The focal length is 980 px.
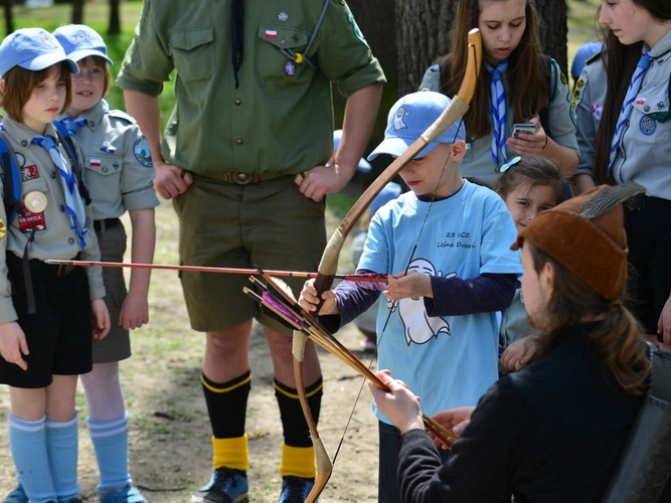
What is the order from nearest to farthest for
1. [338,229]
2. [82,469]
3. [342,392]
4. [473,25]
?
[338,229] < [473,25] < [82,469] < [342,392]

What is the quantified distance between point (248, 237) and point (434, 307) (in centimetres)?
132

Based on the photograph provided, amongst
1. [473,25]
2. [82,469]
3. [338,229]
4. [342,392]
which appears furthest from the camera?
[342,392]

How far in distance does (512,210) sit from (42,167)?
1.63m

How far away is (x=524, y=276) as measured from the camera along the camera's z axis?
210 centimetres

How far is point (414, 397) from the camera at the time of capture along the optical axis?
2.33 m

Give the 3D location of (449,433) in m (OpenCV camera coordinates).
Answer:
(0.28, 0.44, 2.39)

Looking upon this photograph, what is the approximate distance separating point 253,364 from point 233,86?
7.52 feet

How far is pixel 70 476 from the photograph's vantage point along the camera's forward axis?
12.1 feet

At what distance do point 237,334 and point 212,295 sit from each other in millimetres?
226

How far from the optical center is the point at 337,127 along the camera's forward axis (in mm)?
8977

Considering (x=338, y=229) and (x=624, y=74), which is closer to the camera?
(x=338, y=229)

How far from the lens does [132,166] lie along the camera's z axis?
375 centimetres

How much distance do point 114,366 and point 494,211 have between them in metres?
1.81

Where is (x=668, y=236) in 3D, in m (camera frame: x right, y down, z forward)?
(1.13, -0.05, 3.33)

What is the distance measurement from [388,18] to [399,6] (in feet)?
13.0

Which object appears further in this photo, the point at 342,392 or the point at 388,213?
the point at 342,392

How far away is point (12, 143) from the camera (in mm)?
3404

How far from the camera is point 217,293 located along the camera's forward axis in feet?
12.5

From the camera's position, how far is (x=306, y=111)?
150 inches

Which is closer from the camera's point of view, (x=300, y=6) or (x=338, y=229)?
(x=338, y=229)

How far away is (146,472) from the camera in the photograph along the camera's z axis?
4.28 m

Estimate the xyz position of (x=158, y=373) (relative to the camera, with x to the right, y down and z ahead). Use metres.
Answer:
(-0.98, 0.68, 5.43)
